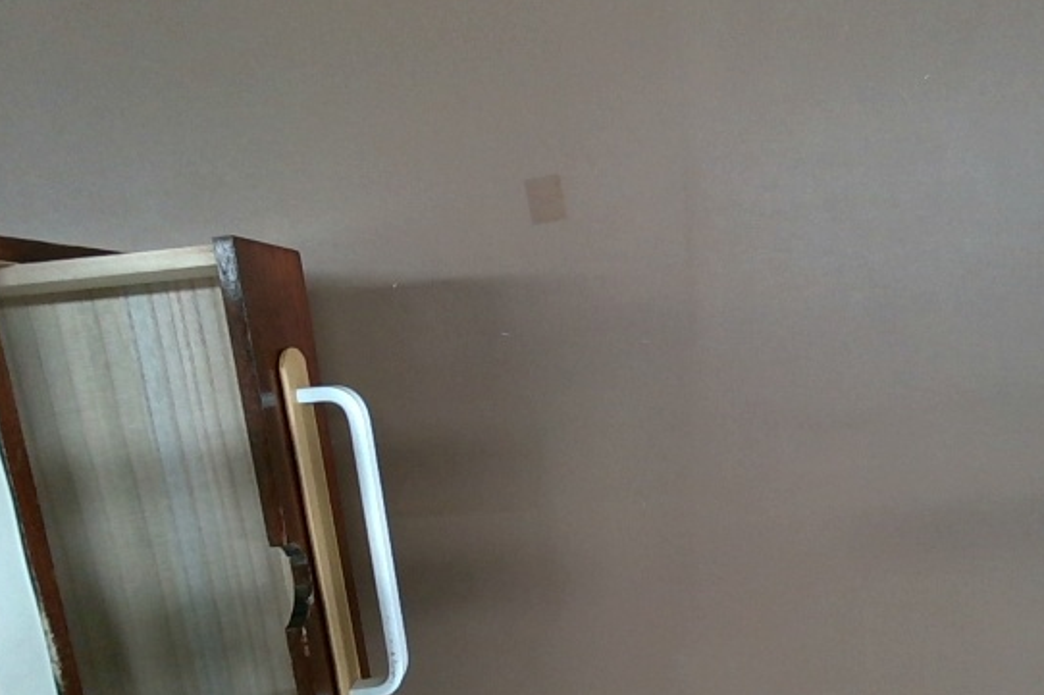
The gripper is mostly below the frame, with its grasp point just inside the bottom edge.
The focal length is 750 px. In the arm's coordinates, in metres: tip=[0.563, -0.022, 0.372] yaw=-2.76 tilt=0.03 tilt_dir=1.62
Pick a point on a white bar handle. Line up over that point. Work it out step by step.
White bar handle: at (370, 690)
Going straight down, the gripper lands at: (580, 426)
Error right in the picture ≈ -0.113 m
Error up in the picture ≈ -0.123 m
Picture right, in the arm's axes = (cos(yaw), sin(yaw)) = (cos(-2.76), sin(-2.76)) = (-0.928, -0.372)
Picture up, in the arm's axes = (-sin(yaw), cos(yaw)) = (0.372, -0.928)
Move = error right × picture right + error up × picture up = -0.113 × (-0.928, -0.372) + (-0.123) × (0.372, -0.928) = (0.059, 0.156) m
New position = tip + move = (0.563, -0.022) + (0.059, 0.156) = (0.622, 0.134) m
Distance to move = √(0.059² + 0.156²) = 0.167 m
Lined up already (within 0.02 m)? 0.167 ≥ 0.02, so no
